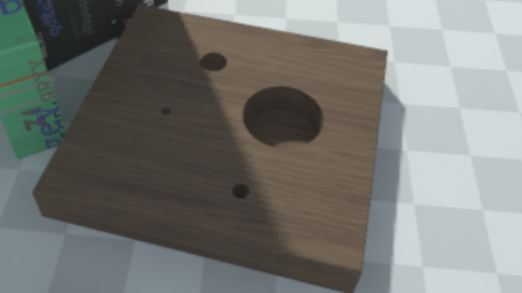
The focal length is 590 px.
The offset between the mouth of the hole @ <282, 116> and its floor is 0.016 meters.
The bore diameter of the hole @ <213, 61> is 0.013 meters.
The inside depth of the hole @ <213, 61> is 0.007 meters.
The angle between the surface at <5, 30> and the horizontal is 0 deg.
